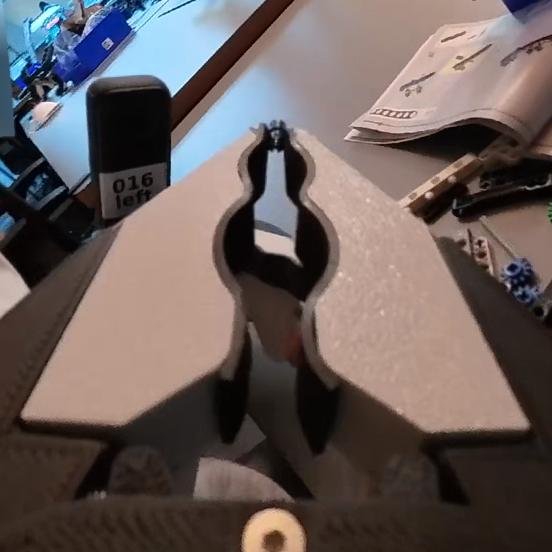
How far is pixel x=285, y=51 from where the picture was taken?
[A] 309 mm [B] 211 mm [C] 452 mm [D] 661 mm
[D] 661 mm
Checking: how far is pixel x=172, y=287 from my camera right now?
[A] 85 mm [B] 56 mm
[A] 85 mm
So how far away from us is pixel x=481, y=466 in this picture?
[A] 96 mm [B] 141 mm [C] 65 mm
[C] 65 mm
How much more distant than pixel x=168, y=249 is pixel x=282, y=353?
[A] 170 mm [B] 324 mm
[A] 170 mm
I'm trying to figure out if pixel x=260, y=149 or pixel x=81, y=180 is closer to the camera. Which?
[A] pixel x=81, y=180 [B] pixel x=260, y=149
[B] pixel x=260, y=149
